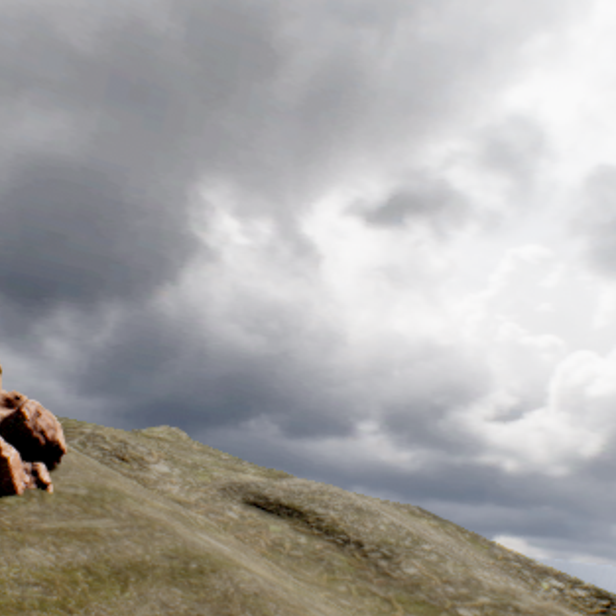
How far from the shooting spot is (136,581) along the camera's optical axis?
1057 cm

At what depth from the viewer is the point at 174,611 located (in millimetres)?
10082

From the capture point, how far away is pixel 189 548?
492 inches

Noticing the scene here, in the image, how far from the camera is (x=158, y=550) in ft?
39.1

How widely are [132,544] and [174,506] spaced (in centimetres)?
514

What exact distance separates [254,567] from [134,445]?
96.2ft

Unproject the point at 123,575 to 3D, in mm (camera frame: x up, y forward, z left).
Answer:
(-4555, 10588, 3162)

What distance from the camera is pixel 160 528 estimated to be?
12990mm

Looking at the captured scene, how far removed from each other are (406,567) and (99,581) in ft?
74.2

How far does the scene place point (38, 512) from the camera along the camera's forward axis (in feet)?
38.4

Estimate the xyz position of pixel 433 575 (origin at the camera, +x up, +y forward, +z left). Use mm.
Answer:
(-12431, 29362, -5743)

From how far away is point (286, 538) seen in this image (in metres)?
31.0

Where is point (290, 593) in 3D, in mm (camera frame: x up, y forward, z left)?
(-5939, 13065, 402)

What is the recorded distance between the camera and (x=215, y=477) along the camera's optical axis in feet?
136

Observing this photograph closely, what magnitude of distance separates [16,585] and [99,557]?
6.11 feet

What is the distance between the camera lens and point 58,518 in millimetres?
11762

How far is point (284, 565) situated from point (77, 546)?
716 inches

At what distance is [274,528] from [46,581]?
2353 centimetres

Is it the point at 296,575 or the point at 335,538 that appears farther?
the point at 335,538

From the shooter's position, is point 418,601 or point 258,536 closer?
point 418,601
